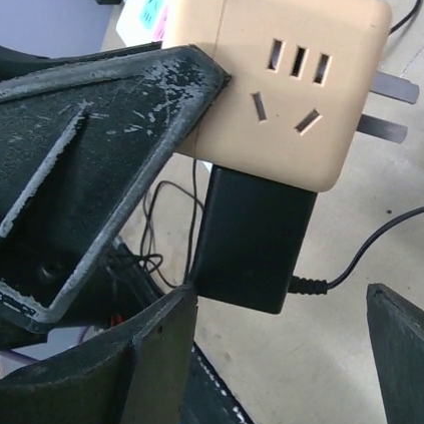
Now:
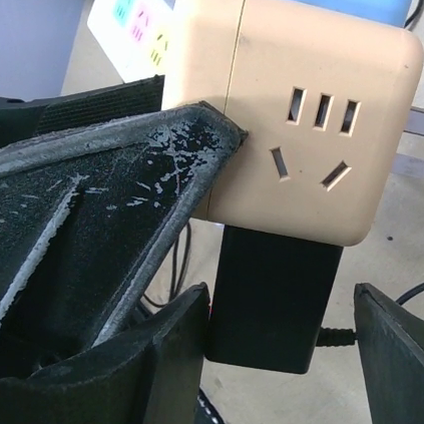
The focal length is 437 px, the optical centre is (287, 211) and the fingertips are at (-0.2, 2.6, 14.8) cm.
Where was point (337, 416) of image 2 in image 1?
[339, 380]
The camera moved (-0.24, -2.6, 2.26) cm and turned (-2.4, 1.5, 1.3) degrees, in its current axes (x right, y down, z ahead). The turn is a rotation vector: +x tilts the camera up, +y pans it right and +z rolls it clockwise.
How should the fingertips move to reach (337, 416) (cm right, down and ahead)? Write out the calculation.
Same point in image 1: (339, 380)
Lens distortion: small
Without the rotation = (339, 380) rotated by (2.4, -1.5, -1.3) degrees = (330, 358)
Disparity in y = 358 − 416 = -58 px
Pixels from centre = 358 − 211 = 147 px
Depth = (focal length × move down − pixels from centre × move ahead) ÷ disparity = (437 × (-2.6) − 147 × 2.26) ÷ (-58) = (-1136.2 − 332.22) ÷ (-58) = -1468.42 ÷ (-58) = 25.3 cm
Right of the camera = (x − centre x) × depth ÷ focal length = (337 − 287) × 25.3 ÷ 437 = 2.9 cm
Down from the camera = (y − centre y) × depth ÷ focal length = (416 − 211) × 25.3 ÷ 437 = 11.9 cm
From the fingertips = (right, down, depth) − fingertips = (2.9, 11.9, 25.3) − (-0.2, 2.6, 14.8) = (3.1, 9.3, 10.5) cm
Between the fingers? no
